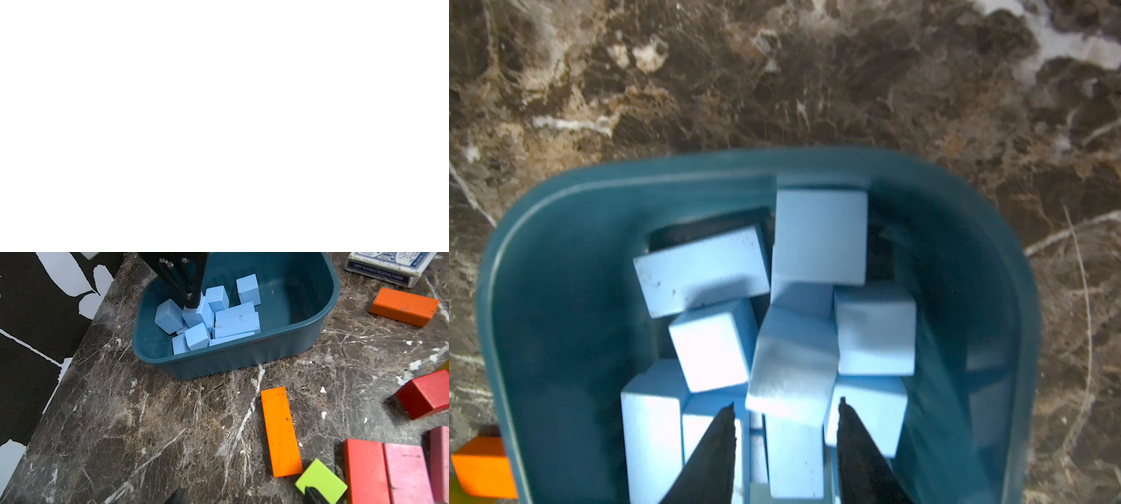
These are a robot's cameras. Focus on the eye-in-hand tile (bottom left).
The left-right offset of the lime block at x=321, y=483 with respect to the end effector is 7 cm right.
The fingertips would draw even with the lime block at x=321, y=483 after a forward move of 4 cm.
